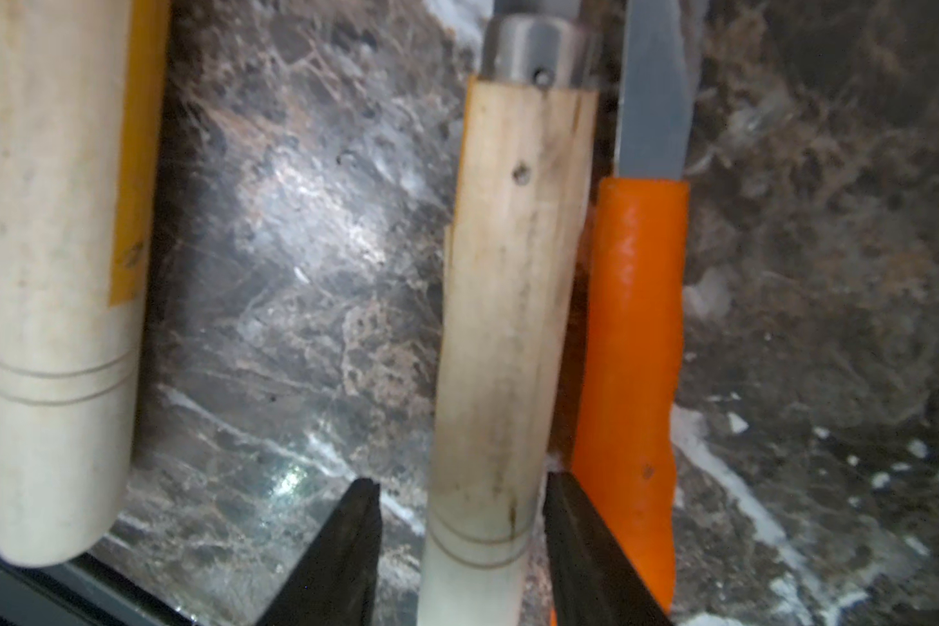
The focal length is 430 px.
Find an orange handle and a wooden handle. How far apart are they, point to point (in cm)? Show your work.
Orange handle: at (621, 455), depth ≈ 8.3 cm
Wooden handle: at (526, 154), depth ≈ 6.4 cm
Offset across the image ≈ 5.4 cm
Depth offset = 8.3 - 6.4 = 1.9 cm
Straight-line distance = sqrt(offset across the image^2 + depth offset^2) = sqrt(5.4^2 + 1.9^2) = 5.7 cm
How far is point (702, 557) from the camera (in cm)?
11.4
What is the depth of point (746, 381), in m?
0.096
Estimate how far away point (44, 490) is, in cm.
8.6
